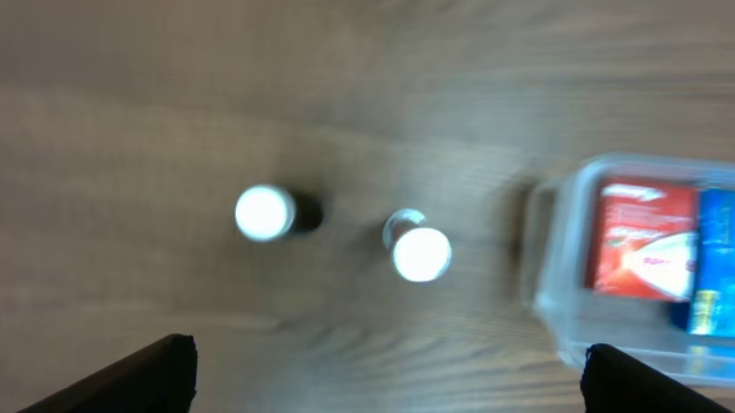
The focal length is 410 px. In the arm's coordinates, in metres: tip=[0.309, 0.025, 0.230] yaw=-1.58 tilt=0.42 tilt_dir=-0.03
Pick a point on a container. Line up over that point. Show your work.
Container: pixel (588, 318)
Going straight down, the gripper lands at: (383, 243)
Gap right in the picture ≈ 0.175 m
Gap up in the picture ≈ -0.062 m
Picture right, in the arm's axes = (cos(yaw), sin(yaw)) = (cos(-1.58), sin(-1.58)) = (-0.009, -1.000)
Picture up, in the arm's axes = (-sin(yaw), cos(yaw)) = (1.000, -0.009)
Move = gap right * picture right + gap up * picture up = 0.175 * (-0.009, -1.000) + (-0.062) * (1.000, -0.009) = (-0.064, -0.174) m
Target = tip + move = (0.309, 0.025) + (-0.064, -0.174) = (0.245, -0.149) m
Length of the move = sqrt((-0.064)^2 + (-0.174)^2) = 0.185 m
Lined up before the move (within 0.02 m)? 0.185 >= 0.02, so no
